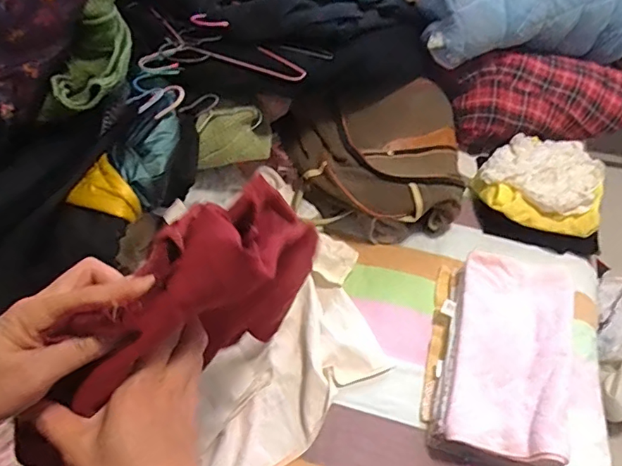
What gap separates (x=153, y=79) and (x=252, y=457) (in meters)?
0.707

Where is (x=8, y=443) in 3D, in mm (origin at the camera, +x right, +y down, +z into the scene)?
(-518, 362, 856)

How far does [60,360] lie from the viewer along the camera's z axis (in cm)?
29.6

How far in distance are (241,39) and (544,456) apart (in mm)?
900

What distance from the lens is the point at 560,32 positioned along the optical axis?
4.649ft

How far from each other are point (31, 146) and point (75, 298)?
683 millimetres

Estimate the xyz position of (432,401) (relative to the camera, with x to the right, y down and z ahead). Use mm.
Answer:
(203, 282, 845)

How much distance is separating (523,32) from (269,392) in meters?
1.121

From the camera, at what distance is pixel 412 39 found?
5.056 feet

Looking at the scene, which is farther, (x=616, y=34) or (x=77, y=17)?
(x=616, y=34)

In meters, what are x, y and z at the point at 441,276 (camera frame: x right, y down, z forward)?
(0.269, 0.091, 1.044)

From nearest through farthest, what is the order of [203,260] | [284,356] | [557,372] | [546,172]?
1. [203,260]
2. [557,372]
3. [284,356]
4. [546,172]

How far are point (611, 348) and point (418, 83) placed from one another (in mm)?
879

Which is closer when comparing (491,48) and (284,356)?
(284,356)

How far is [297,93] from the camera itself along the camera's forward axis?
1.147m

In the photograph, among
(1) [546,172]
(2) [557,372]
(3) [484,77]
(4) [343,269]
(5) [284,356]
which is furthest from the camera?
(3) [484,77]

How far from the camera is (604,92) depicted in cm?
141.1

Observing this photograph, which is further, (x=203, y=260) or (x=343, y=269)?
(x=343, y=269)

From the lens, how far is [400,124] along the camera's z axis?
1.280m

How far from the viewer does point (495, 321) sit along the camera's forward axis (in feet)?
2.935

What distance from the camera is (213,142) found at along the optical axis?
0.998 metres

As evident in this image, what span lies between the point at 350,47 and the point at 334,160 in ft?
0.840

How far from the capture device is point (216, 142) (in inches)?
39.41
